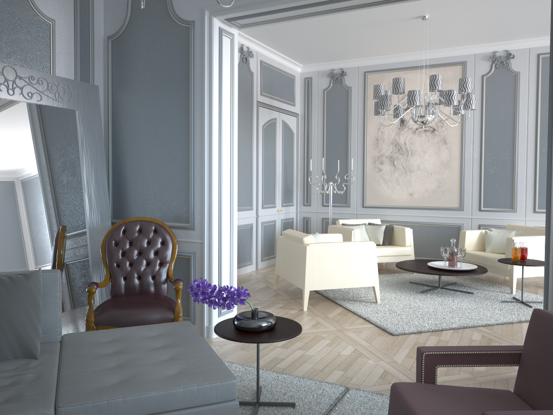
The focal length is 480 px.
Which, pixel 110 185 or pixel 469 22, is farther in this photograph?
pixel 469 22

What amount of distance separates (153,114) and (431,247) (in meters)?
4.10

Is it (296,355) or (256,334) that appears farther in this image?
(296,355)

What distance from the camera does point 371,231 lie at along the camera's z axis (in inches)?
231

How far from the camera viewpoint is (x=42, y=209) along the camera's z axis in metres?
3.09

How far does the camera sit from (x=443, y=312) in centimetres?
397

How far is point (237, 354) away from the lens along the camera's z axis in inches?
118

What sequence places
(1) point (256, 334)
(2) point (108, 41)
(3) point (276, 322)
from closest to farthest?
(1) point (256, 334) < (3) point (276, 322) < (2) point (108, 41)

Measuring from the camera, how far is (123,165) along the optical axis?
11.9ft

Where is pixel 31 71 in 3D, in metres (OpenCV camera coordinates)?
(-1.58, -0.83, 3.09)

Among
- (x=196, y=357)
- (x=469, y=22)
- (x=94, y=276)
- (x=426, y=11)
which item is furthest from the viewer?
(x=469, y=22)

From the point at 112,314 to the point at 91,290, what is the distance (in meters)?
0.18

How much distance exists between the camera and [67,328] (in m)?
3.15

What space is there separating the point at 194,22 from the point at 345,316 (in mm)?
2490

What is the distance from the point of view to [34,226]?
3.03 m

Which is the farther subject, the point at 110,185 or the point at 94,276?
the point at 110,185

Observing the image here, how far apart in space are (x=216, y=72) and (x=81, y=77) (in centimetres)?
104

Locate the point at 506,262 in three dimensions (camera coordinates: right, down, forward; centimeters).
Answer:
(203, 56, 423)

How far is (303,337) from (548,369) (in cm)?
193

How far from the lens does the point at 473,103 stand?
15.0 ft

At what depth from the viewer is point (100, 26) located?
3.65m

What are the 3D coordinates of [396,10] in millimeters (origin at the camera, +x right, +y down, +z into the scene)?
(1162, -1822, 4629)

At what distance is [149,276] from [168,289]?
30 cm
